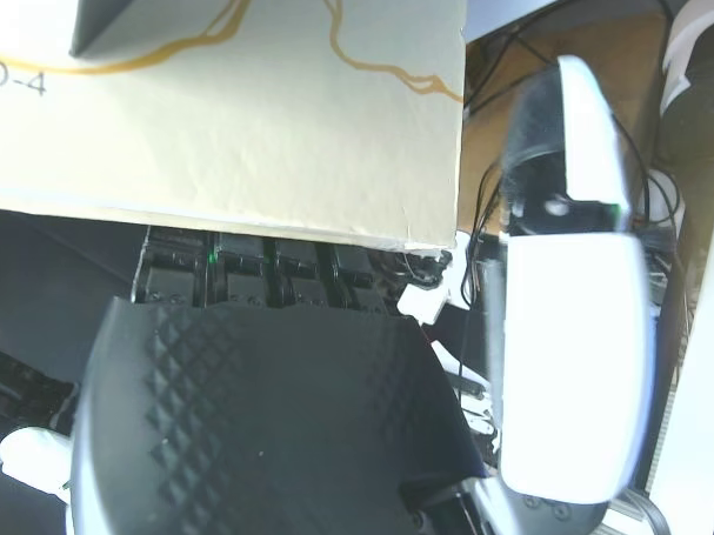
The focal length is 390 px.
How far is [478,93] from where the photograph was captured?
78.4 cm

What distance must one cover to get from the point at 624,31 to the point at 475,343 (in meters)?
0.627

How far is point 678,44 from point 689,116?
0.137 meters

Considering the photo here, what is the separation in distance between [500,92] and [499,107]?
0.111ft

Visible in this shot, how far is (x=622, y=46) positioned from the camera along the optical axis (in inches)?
25.27

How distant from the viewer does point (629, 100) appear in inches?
22.85

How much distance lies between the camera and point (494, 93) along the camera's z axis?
2.439 feet

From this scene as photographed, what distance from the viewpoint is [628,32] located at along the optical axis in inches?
25.76

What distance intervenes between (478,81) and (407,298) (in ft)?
1.475

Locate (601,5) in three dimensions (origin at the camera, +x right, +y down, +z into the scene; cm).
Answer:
(42.8, -46.0, 68.0)

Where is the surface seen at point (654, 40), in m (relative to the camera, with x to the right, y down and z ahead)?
(0.493, -0.378, 0.636)

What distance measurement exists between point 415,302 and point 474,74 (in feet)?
1.527

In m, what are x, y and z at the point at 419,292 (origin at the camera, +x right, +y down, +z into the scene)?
(0.128, 0.051, 0.800)

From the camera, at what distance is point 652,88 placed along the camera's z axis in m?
0.589

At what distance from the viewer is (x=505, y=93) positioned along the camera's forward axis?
0.718m

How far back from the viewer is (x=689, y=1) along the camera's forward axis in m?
0.613

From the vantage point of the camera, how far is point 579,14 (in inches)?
27.63
